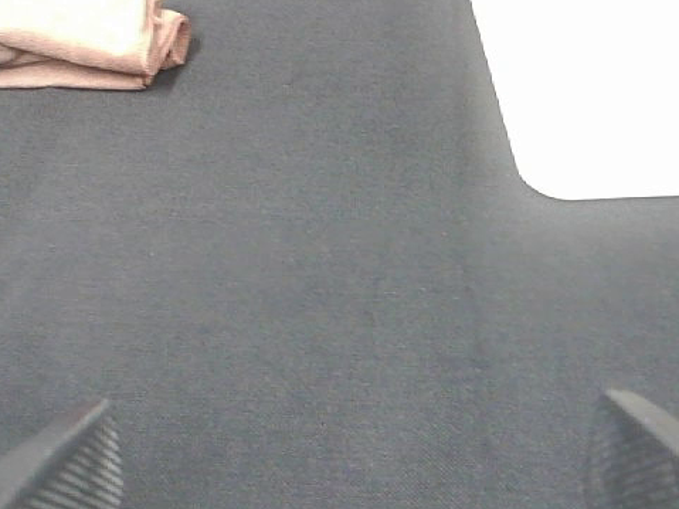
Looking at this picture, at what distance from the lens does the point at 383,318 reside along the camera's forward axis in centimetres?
41.8

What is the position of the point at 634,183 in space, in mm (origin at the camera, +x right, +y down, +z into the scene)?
(191, -46, 460)

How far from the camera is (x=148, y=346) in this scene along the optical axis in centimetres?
40.7

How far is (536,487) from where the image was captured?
1.155 ft

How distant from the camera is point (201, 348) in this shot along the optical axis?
40.7 cm

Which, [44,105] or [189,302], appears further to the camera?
[44,105]

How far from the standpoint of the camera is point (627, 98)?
1.668 ft

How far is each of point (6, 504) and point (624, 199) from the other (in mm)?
454

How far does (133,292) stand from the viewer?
0.43m

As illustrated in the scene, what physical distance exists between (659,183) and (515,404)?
187 mm

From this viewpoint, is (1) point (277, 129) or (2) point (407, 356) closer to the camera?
(2) point (407, 356)

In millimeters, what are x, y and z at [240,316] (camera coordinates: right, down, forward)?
(-59, 37, 420)

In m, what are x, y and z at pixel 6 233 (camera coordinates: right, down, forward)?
(-0.214, -0.014, 0.464)

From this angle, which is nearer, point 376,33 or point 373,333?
point 373,333

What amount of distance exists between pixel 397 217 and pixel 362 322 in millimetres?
86

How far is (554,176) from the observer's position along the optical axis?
1.529 ft

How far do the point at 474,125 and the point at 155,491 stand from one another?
0.33 metres

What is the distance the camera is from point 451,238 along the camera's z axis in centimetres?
45.6

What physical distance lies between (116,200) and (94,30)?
5.93 inches

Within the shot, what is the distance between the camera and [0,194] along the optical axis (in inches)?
19.19

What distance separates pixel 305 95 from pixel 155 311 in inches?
8.62
